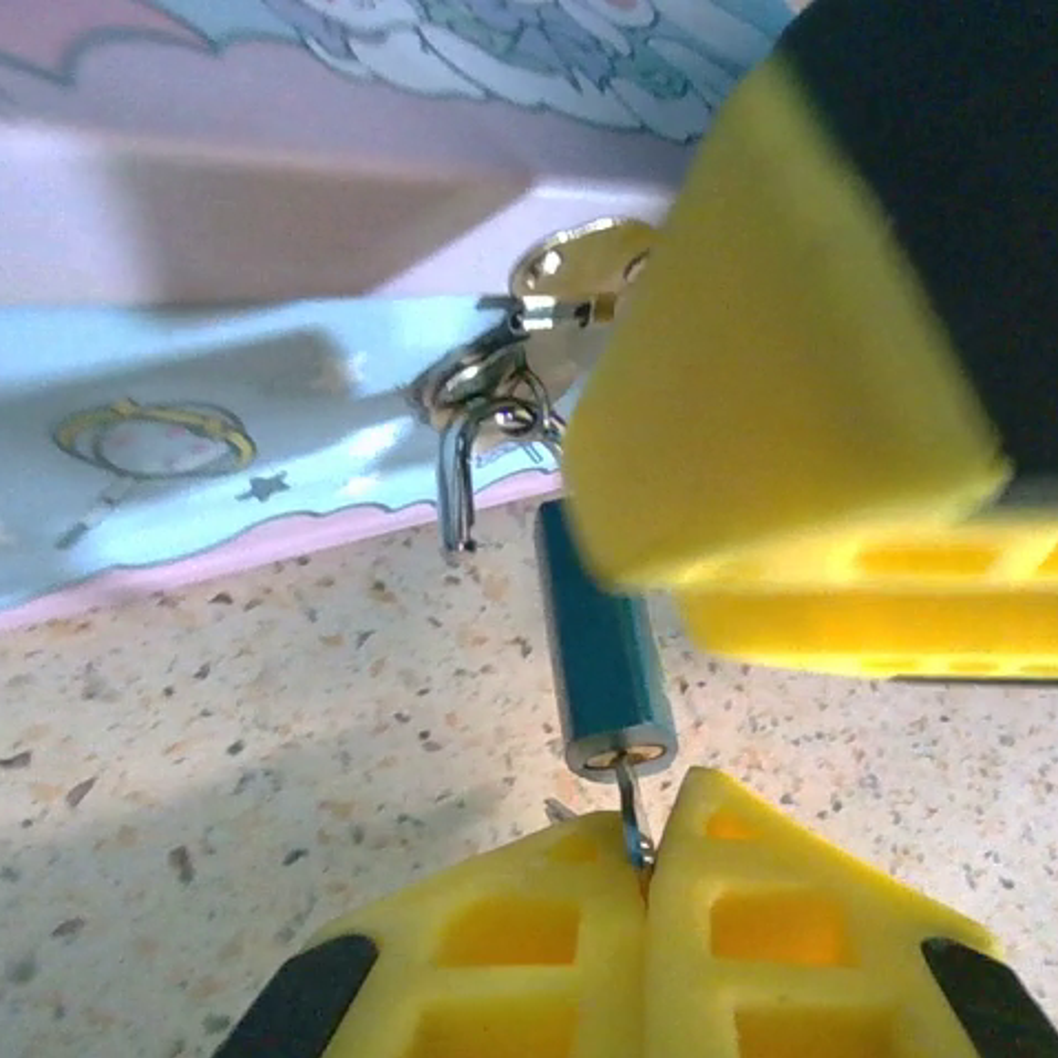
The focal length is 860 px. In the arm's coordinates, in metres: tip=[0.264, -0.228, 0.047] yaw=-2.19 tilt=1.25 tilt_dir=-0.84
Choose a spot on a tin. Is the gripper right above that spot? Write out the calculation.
Tin: at (193, 422)
Going straight down, the gripper lands at: (643, 844)
Gap right in the picture ~ -0.058 m
Gap up in the picture ~ 0.031 m
Picture right, in the arm's axes = (cos(yaw), sin(yaw)) = (cos(-2.19), sin(-2.19)) = (-0.580, -0.814)
Picture up, in the arm's axes = (-sin(yaw), cos(yaw)) = (0.814, -0.580)
Move = gap right * picture right + gap up * picture up = -0.058 * (-0.580, -0.814) + 0.031 * (0.814, -0.580) = (0.059, 0.029) m
Goal = tip + move = (0.264, -0.228) + (0.059, 0.029) = (0.323, -0.199) m
Length of the move = sqrt(0.059**2 + 0.029**2) = 0.066 m
Lined up (within 0.02 m)? 0.066 >= 0.02, so no
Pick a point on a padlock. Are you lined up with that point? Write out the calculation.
Padlock: at (606, 665)
Going straight down, the gripper lands at: (643, 844)
Gap right in the picture ~ -0.012 m
Gap up in the picture ~ 0.012 m
Picture right, in the arm's axes = (cos(yaw), sin(yaw)) = (cos(-2.19), sin(-2.19)) = (-0.580, -0.814)
Picture up, in the arm's axes = (-sin(yaw), cos(yaw)) = (0.814, -0.580)
Move = gap right * picture right + gap up * picture up = -0.012 * (-0.580, -0.814) + 0.012 * (0.814, -0.580) = (0.017, 0.003) m
Goal = tip + move = (0.264, -0.228) + (0.017, 0.003) = (0.281, -0.225) m
Length of the move = sqrt(0.017**2 + 0.003**2) = 0.017 m
Lined up (within 0.02 m)? 0.017 < 0.02, so yes
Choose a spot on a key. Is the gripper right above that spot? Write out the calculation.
Key: at (632, 824)
Going straight down, the gripper lands at: (643, 844)
Gap right in the picture ~ -0.008 m
Gap up in the picture ~ -0.003 m
Picture right, in the arm's axes = (cos(yaw), sin(yaw)) = (cos(-2.19), sin(-2.19)) = (-0.580, -0.814)
Picture up, in the arm's axes = (-sin(yaw), cos(yaw)) = (0.814, -0.580)
Move = gap right * picture right + gap up * picture up = -0.008 * (-0.580, -0.814) + (-0.003) * (0.814, -0.580) = (0.002, 0.008) m
Goal = tip + move = (0.264, -0.228) + (0.002, 0.008) = (0.266, -0.220) m
Length of the move = sqrt(0.002**2 + 0.008**2) = 0.008 m
Lined up (within 0.02 m)? 0.008 < 0.02, so yes
